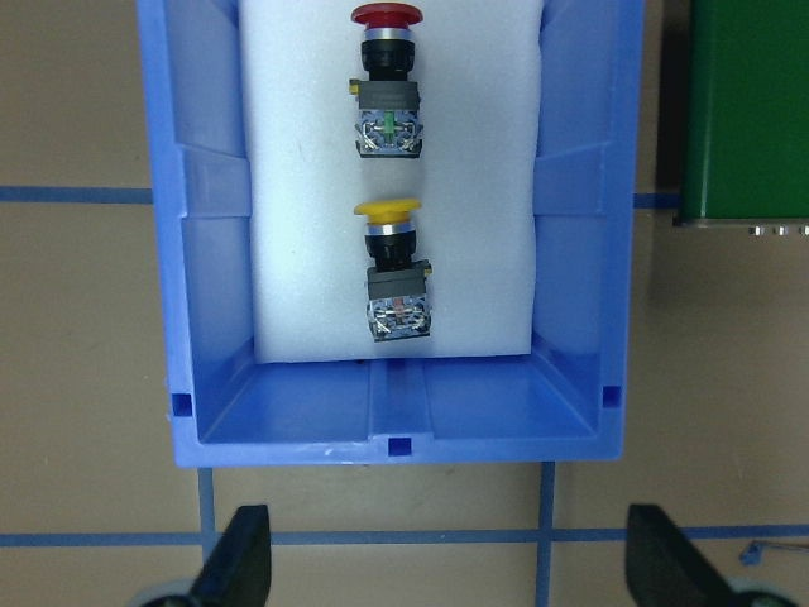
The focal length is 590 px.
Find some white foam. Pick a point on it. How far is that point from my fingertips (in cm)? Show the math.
Where the fingertips would meet: at (453, 516), depth ~ 16.0 cm
White foam: at (475, 72), depth ~ 34.1 cm
Ahead = object depth - fingertip depth = 34.1 - 16.0 = 18.1 cm
Right of the fingertips ~ 2.7 cm
Down from the fingertips ~ -19.3 cm
Total distance = sqrt(ahead**2 + right**2 + down**2) = sqrt(18.1**2 + 2.7**2 + (-19.3)**2) = 26.6 cm
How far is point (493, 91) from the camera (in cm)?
34.3
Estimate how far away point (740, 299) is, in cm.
40.1
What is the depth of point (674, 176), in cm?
38.4
